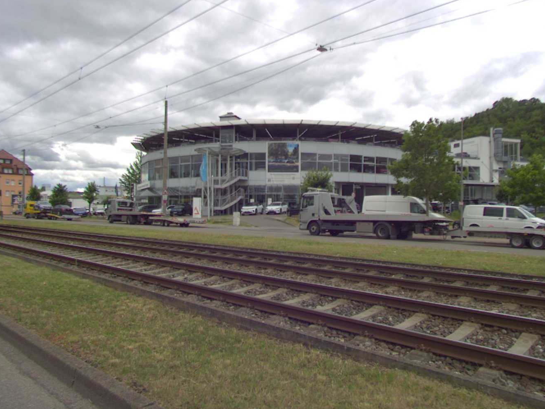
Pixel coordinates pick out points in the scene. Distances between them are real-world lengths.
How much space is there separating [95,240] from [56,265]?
9.86 m

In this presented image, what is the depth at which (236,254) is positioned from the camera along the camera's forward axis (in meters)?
13.3

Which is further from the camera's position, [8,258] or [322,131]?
[322,131]

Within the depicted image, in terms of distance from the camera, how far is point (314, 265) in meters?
10.9

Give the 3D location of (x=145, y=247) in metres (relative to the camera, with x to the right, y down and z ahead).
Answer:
(-5.13, 1.70, 16.68)

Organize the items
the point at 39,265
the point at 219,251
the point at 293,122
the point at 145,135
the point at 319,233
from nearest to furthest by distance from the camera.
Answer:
1. the point at 39,265
2. the point at 219,251
3. the point at 319,233
4. the point at 293,122
5. the point at 145,135

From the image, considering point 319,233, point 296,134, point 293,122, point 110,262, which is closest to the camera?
point 110,262

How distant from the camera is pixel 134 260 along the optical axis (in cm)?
1153

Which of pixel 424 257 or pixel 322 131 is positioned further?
pixel 322 131

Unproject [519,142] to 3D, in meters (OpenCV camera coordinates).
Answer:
(45.16, -11.00, 74.28)

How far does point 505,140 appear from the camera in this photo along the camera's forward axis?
7320 cm

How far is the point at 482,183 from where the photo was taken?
6609 centimetres

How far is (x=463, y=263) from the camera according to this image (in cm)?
961

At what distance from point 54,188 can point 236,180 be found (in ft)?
124

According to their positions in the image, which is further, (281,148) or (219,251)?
(281,148)

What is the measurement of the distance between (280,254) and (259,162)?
141 ft

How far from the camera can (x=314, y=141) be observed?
184ft

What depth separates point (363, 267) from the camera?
1002 cm

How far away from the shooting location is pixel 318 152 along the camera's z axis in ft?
182

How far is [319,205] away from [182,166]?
43.3 m

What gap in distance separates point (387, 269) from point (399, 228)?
11.8 meters

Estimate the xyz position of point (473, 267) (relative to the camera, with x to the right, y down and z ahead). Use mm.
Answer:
(4525, 1383, 9202)

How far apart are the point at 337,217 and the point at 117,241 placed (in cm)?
1139
